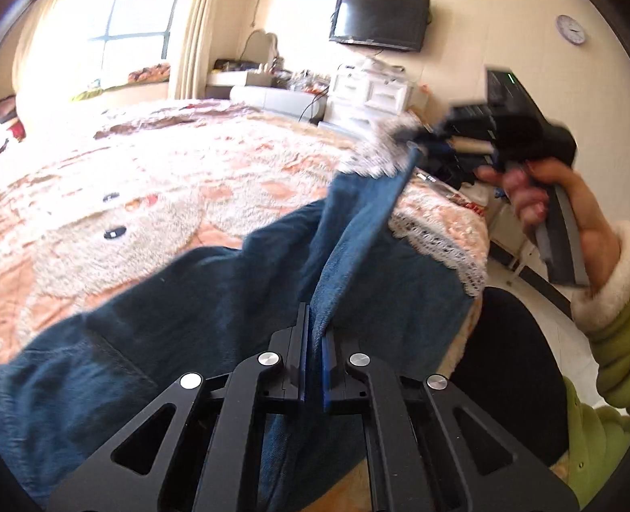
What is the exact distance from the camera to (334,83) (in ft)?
4.405

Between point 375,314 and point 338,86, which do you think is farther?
point 338,86

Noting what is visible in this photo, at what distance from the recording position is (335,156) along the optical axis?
21.27 inches

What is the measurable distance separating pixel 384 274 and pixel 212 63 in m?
3.197

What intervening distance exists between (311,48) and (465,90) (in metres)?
1.411

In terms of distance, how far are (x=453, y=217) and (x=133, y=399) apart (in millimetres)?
485

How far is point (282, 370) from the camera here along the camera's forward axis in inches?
3.07

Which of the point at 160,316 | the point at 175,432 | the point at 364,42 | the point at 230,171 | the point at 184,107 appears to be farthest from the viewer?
the point at 364,42

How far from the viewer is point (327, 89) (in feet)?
4.799

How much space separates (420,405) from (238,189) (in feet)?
1.123

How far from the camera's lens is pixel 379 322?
0.577ft

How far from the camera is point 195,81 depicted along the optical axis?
198.3 centimetres

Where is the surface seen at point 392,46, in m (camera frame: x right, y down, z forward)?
(0.528, -1.407, 1.166)

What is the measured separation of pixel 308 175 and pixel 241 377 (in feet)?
1.308

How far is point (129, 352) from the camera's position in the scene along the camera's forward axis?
90 mm

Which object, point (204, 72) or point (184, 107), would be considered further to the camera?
point (204, 72)

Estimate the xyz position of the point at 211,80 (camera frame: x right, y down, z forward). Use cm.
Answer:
(-116.6, -197.5, 210.2)

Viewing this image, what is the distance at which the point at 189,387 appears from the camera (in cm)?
6.2

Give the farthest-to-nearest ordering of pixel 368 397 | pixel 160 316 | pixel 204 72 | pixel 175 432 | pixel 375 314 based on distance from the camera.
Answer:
pixel 204 72
pixel 375 314
pixel 160 316
pixel 368 397
pixel 175 432

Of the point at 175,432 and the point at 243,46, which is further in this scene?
the point at 243,46

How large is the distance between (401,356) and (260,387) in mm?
125

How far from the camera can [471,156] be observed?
21.0cm

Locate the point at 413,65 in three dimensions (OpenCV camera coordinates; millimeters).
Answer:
(685, -1315, 1244)
